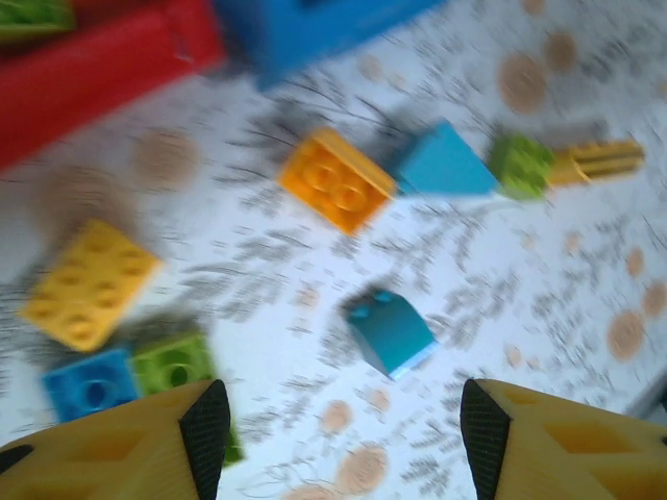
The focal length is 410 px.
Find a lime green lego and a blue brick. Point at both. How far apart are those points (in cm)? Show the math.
Lime green lego: at (522, 161), depth ≈ 23.7 cm
Blue brick: at (96, 384), depth ≈ 16.6 cm
Difference across the image ≈ 23.5 cm
Depth difference = 23.7 - 16.6 = 7.1 cm
Straight-line distance = √(difference across the image² + depth difference²) = √(23.5² + 7.1²) = 24.5 cm
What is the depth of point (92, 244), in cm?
16.4
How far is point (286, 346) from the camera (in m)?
0.214
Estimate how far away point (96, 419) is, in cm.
7.1
